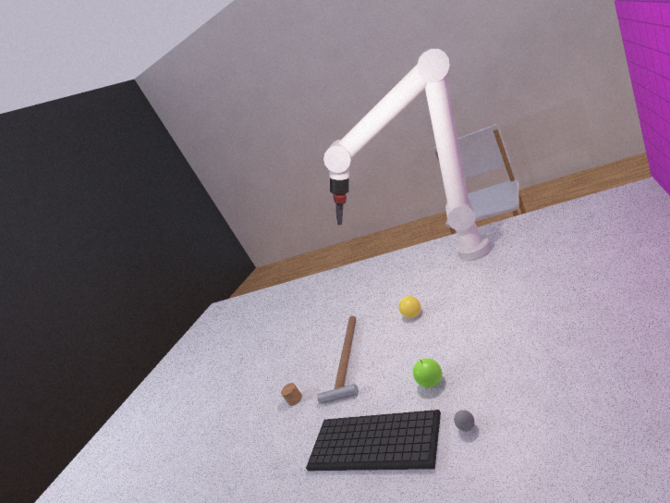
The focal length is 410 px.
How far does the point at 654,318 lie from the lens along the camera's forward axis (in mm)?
837

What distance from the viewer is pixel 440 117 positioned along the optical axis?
3.873ft

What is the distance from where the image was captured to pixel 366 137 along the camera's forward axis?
4.089ft

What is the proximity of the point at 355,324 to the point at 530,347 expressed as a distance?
1.848 ft

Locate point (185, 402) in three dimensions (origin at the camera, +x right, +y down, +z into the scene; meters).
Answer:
(-0.529, 0.533, 1.450)

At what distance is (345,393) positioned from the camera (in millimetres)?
1062

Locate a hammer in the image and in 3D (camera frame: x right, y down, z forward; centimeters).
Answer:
[342, 371], at (2.1, 33.3, 114.0)

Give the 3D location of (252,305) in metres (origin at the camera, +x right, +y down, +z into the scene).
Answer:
(-0.386, 0.253, 1.922)

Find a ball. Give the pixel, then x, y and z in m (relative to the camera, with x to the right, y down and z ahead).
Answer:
[464, 420], at (0.255, 0.332, 0.805)

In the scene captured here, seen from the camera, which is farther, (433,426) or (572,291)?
(572,291)

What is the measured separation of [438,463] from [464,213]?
2.479 feet

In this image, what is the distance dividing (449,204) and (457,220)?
58 mm

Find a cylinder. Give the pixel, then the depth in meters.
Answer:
(291, 394), 1.137 meters

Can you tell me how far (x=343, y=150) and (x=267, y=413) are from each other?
81.3cm

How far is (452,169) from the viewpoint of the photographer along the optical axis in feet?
4.079

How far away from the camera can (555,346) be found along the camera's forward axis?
0.896 meters

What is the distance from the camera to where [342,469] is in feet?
2.889

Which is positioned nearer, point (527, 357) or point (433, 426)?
point (433, 426)

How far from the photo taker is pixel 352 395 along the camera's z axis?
3.477ft

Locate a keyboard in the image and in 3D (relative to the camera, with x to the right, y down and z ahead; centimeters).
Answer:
[377,442], at (9.2, 41.1, 88.3)
